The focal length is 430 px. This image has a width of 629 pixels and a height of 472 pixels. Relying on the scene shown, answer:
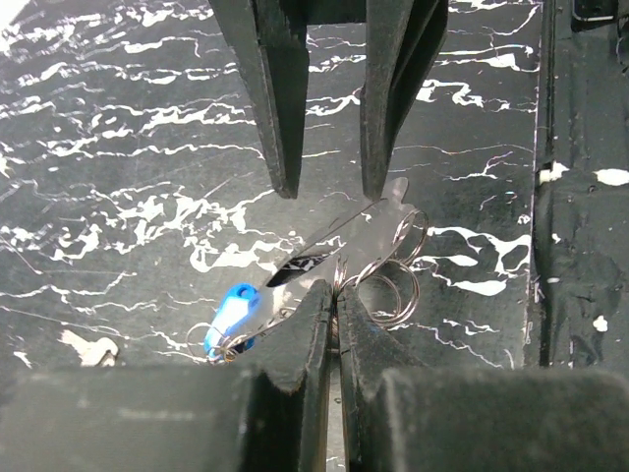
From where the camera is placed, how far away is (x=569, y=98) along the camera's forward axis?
26.8cm

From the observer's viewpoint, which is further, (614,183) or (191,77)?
(191,77)

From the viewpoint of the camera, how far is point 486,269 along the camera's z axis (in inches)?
8.95

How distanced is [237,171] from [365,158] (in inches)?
7.81

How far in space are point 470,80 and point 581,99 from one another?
0.245 ft

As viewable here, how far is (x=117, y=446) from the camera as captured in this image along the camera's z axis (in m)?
0.03

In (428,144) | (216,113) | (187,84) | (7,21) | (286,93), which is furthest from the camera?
(7,21)

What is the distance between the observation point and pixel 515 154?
0.845 feet

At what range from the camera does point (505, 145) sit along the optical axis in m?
0.26

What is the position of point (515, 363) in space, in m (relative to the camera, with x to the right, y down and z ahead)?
(0.098, 0.062, 0.200)

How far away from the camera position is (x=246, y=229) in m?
0.30

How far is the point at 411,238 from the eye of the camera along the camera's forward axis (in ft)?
0.83

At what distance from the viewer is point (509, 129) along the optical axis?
10.58 inches

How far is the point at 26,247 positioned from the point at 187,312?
184mm

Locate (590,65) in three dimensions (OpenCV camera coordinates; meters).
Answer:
(0.188, -0.116, 0.276)

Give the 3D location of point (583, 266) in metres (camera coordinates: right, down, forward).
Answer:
(0.142, 0.016, 0.213)

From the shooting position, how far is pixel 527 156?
0.26m

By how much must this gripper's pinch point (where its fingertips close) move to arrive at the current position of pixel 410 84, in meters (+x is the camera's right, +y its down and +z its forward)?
(0.030, -0.078, 0.014)

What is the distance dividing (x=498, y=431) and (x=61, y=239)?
392 millimetres

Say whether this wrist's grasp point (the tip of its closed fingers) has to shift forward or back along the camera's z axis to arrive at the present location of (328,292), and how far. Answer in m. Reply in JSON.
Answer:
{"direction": "back", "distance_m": 0.019}

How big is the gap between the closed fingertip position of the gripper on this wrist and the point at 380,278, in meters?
0.10

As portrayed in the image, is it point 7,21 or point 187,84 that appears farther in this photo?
point 7,21

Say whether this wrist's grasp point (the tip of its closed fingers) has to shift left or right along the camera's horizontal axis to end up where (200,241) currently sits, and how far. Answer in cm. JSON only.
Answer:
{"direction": "left", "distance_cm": 8.7}

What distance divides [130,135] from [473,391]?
0.42 metres

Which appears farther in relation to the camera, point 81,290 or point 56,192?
point 56,192

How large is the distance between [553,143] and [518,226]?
66mm

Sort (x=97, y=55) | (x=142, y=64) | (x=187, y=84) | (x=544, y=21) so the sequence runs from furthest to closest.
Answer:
1. (x=97, y=55)
2. (x=142, y=64)
3. (x=187, y=84)
4. (x=544, y=21)
